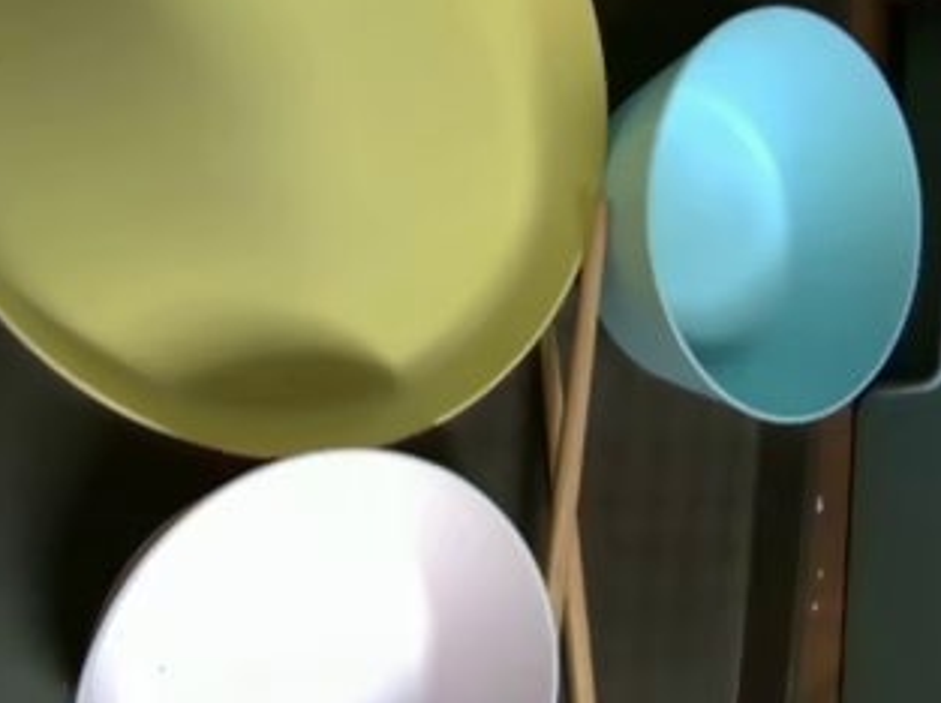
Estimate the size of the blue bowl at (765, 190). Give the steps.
Real size ≈ 11.8 cm
Opposite edges: (755, 415), (772, 9)
Size in pixels = sqrt((772 - 755)^2 + (415 - 9)^2) = 406 px
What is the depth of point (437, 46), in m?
0.274
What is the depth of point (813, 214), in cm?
32.8
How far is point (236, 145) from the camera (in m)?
0.247
